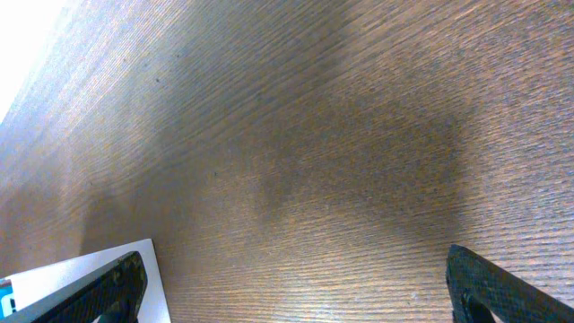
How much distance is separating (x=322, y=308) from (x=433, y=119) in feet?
0.369

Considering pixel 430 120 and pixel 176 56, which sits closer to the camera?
pixel 430 120

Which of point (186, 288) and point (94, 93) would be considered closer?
point (186, 288)

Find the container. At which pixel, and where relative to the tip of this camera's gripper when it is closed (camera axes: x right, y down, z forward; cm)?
[72,268], offset (-15.1, 4.2, 11.1)

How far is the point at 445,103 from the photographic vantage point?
0.393 feet

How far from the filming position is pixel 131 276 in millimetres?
80

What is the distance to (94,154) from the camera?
1.039 ft

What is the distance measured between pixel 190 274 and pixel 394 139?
18.3 cm

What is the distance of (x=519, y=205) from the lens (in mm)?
107

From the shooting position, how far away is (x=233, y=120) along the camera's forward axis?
0.626 ft

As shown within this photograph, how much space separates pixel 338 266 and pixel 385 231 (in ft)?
0.106

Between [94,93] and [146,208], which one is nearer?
[146,208]

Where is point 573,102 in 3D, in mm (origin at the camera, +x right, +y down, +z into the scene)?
(98, -20, 98)

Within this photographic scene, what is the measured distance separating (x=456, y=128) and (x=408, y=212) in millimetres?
41

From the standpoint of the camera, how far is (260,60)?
176 millimetres

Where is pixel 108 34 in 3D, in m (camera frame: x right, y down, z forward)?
(-0.175, -0.125, 0.287)

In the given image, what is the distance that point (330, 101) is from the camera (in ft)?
0.492

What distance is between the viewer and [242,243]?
19.1 centimetres
